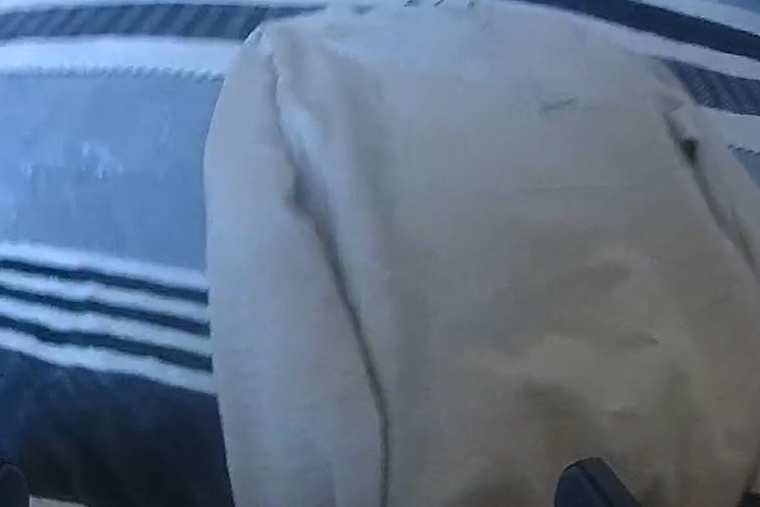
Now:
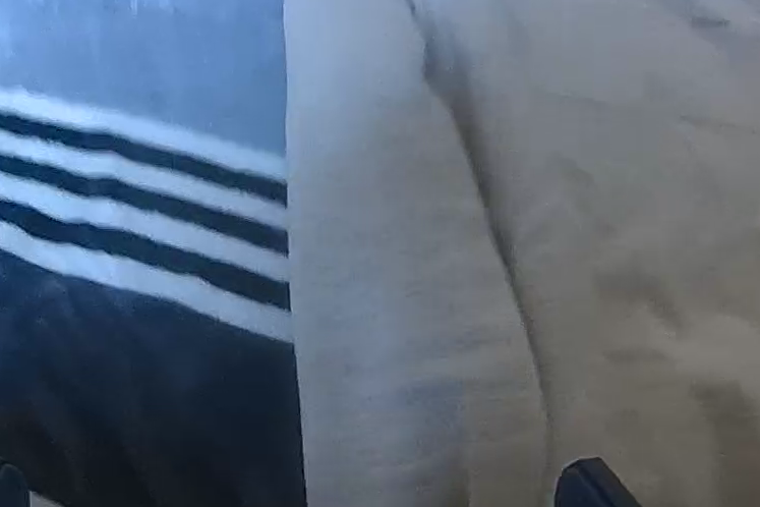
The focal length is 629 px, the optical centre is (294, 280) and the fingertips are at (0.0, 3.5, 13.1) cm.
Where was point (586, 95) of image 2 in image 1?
[428, 193]
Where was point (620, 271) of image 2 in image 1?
[459, 319]
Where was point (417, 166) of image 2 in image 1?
[290, 269]
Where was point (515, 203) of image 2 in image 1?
[363, 286]
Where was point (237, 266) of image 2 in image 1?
[178, 348]
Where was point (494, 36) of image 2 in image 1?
[351, 163]
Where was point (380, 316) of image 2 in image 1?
[269, 371]
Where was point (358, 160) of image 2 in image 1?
[252, 269]
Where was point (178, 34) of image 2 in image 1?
[131, 190]
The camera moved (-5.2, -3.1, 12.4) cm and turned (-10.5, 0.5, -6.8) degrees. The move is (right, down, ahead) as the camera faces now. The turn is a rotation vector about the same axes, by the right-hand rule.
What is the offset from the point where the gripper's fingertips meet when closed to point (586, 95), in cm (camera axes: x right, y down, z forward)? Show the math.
In image 1: (428, 193)
Lens distortion: too large to triangulate
Depth ≈ 30.0 cm
Right of the camera ≈ 15.6 cm
Down from the camera ≈ -9.9 cm
From the fingertips = (right, down, depth) − fingertips = (15.6, -9.9, 30.0) − (0.0, 3.5, 13.1) = (15.6, -13.4, 16.9) cm
If I closed now, would that point be between the fingertips? no
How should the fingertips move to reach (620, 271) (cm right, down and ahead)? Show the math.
In image 1: (459, 319)
Lens distortion: too large to triangulate
Depth ≈ 25.4 cm
Right of the camera ≈ 14.5 cm
Down from the camera ≈ -0.4 cm
From the fingertips = (right, down, depth) − fingertips = (14.5, -0.4, 25.4) − (0.0, 3.5, 13.1) = (14.5, -3.9, 12.3) cm
If I closed now, would that point be between the fingertips? no
